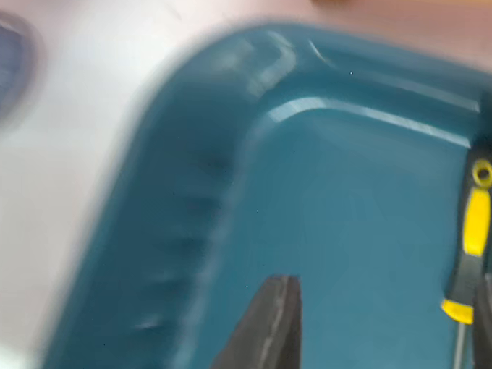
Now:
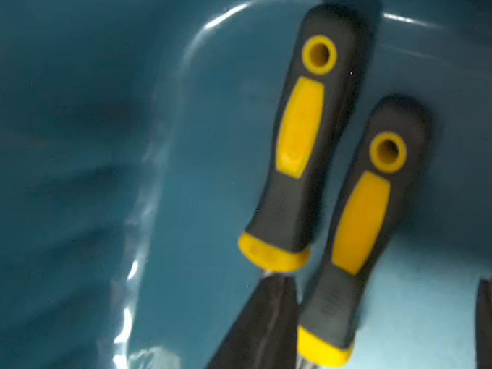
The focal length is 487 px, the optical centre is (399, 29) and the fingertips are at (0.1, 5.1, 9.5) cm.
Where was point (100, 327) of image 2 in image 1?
[185, 304]
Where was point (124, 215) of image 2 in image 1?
[208, 232]
